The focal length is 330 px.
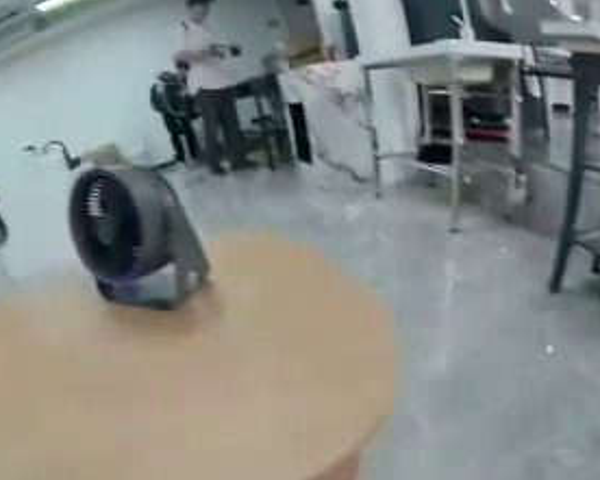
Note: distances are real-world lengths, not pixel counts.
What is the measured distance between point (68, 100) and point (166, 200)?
17.246 ft

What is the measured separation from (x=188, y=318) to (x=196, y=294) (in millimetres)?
54

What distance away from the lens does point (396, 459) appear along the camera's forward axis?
638mm

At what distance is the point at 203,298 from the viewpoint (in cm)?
40.5

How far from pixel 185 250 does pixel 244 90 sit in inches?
126.17

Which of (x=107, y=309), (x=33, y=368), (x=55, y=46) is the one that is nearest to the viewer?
(x=33, y=368)

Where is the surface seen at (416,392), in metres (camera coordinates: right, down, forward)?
(0.308, 0.349, 0.811)

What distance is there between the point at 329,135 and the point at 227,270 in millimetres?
2039

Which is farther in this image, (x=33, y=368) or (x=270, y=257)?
(x=270, y=257)

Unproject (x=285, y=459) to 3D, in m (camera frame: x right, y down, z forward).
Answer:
(0.001, 0.146, 0.201)

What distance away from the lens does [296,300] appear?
1.270ft

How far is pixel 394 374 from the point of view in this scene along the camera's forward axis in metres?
0.278

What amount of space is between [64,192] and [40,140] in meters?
3.335

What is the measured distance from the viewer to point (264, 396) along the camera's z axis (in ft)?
0.838

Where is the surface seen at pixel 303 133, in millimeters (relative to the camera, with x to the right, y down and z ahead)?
(45, -729, 2445)

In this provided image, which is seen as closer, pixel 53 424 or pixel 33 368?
pixel 53 424

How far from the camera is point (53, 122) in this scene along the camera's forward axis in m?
4.068

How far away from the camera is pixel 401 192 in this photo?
7.392ft

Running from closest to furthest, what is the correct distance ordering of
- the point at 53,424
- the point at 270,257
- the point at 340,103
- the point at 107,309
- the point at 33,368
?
1. the point at 53,424
2. the point at 33,368
3. the point at 107,309
4. the point at 270,257
5. the point at 340,103

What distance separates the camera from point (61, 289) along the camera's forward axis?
18.92 inches

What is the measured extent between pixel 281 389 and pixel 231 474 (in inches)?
3.43

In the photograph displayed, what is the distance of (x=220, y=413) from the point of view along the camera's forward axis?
0.237 m

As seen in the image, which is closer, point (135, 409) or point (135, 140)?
point (135, 409)
